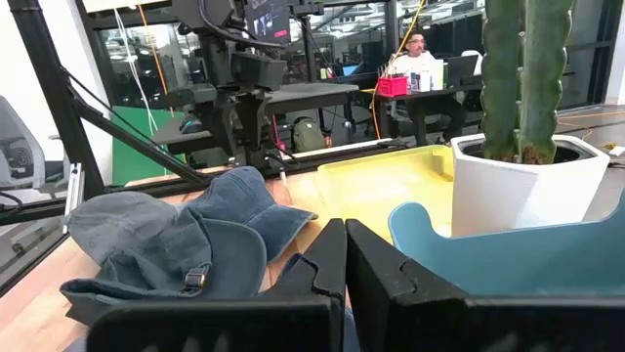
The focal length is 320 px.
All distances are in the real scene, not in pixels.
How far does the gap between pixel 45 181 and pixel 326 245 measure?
148.01 inches

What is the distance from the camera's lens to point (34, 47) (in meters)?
0.606

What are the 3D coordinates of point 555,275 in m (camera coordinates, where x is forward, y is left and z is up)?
(0.312, -0.235, -0.097)

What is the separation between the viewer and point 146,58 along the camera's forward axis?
429.7 cm

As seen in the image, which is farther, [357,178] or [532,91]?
[357,178]

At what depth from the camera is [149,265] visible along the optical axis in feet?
1.278

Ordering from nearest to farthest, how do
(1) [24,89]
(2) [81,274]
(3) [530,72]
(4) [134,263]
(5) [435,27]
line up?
1. (3) [530,72]
2. (4) [134,263]
3. (2) [81,274]
4. (1) [24,89]
5. (5) [435,27]

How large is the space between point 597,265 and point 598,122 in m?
4.803

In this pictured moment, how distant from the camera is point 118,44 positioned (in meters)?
4.267

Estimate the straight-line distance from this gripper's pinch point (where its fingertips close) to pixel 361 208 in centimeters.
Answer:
45.9

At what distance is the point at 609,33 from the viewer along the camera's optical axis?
429.0cm

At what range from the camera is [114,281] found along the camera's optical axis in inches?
14.88

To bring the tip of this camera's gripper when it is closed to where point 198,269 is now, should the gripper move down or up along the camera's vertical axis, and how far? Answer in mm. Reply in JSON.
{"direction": "down", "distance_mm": 89}

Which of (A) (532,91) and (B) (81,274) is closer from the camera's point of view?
(A) (532,91)

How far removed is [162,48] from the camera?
427.4 cm

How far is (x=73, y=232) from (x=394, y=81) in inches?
98.93

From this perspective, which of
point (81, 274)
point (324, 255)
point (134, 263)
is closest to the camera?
point (324, 255)

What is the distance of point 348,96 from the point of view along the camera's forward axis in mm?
1333

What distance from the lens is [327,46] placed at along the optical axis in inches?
147.36

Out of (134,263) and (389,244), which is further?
(134,263)

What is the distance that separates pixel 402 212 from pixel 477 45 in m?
3.982

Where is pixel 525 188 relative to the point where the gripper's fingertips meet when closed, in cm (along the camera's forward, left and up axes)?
(17.8, -17.9, 0.9)

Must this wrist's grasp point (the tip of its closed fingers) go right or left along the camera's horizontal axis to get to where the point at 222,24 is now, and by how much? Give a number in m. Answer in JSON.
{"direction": "left", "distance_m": 0.122}

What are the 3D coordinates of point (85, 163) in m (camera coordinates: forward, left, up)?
(0.689, 0.512, 0.031)

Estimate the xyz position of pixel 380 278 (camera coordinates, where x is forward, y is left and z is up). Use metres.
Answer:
(0.066, -0.013, -0.021)

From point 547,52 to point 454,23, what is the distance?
3798 millimetres

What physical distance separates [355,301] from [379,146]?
84.9 cm
